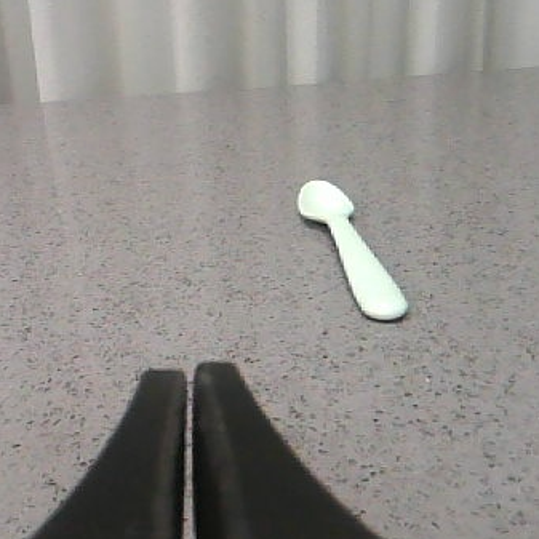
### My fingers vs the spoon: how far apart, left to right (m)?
Right: 0.093 metres.

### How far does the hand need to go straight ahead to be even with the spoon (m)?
0.351 metres.

